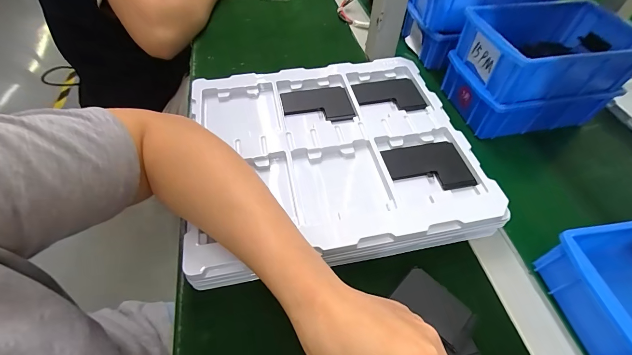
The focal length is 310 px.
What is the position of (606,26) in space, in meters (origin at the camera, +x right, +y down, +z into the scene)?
(0.394, -0.204, 0.416)

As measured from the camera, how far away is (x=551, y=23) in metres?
0.45

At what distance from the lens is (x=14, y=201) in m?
0.19

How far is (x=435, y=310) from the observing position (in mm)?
264

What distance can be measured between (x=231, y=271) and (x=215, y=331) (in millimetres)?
53

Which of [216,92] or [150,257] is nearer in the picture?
[216,92]

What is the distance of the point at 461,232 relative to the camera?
12.16 inches

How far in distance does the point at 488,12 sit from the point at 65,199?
511mm

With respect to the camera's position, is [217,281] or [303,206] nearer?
[217,281]

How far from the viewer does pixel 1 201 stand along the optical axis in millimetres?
184

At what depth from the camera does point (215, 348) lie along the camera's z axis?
26.4 cm

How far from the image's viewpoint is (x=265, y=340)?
0.888 feet

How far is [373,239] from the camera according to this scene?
0.29m

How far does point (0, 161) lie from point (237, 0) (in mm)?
555

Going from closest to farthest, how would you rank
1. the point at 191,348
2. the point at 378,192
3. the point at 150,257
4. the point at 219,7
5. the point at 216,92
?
1. the point at 191,348
2. the point at 378,192
3. the point at 216,92
4. the point at 219,7
5. the point at 150,257

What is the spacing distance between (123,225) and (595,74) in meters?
1.22

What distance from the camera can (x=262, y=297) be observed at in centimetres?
28.9

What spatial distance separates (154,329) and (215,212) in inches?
12.69

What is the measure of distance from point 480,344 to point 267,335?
0.18 m

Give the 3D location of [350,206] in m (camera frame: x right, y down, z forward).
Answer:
(0.036, 0.029, 0.313)

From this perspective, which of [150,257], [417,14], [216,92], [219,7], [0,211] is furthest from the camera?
[150,257]

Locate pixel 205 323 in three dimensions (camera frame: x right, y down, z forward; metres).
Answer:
(-0.098, 0.129, 0.272)

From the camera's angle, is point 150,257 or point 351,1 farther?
point 150,257
